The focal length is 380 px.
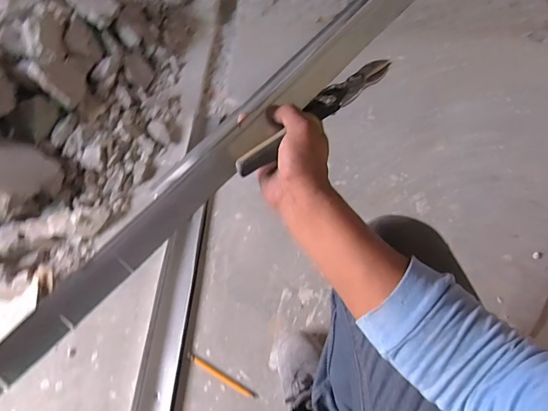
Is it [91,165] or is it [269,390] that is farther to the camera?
[91,165]

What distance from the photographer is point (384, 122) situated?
1034 millimetres

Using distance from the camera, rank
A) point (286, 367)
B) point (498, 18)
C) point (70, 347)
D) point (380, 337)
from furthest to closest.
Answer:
point (498, 18)
point (70, 347)
point (286, 367)
point (380, 337)

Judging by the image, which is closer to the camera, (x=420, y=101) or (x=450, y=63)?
(x=420, y=101)

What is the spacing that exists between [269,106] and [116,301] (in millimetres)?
636

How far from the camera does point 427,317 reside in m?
0.335

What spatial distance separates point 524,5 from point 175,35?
1.040m

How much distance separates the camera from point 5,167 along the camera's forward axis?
2.823 feet

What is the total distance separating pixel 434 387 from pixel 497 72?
106.4cm

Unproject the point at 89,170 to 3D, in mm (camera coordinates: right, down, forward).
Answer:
(-466, -89, 972)

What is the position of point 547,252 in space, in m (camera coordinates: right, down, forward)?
(0.619, 0.106, 0.845)

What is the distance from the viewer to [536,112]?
3.267 feet

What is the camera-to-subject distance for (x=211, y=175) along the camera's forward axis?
1.394 ft

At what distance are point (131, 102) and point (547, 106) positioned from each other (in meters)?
1.122

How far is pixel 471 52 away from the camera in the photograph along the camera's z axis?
113.3 cm

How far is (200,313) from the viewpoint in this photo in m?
0.831

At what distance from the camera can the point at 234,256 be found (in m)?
0.889

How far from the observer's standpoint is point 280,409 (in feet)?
2.432

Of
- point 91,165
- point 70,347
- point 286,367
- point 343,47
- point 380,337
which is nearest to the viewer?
point 380,337

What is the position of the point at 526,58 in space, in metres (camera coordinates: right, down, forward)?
(0.721, -0.418, 1.064)

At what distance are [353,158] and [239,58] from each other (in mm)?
525

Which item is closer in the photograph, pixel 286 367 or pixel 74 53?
pixel 286 367

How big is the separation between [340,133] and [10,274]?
0.822 metres
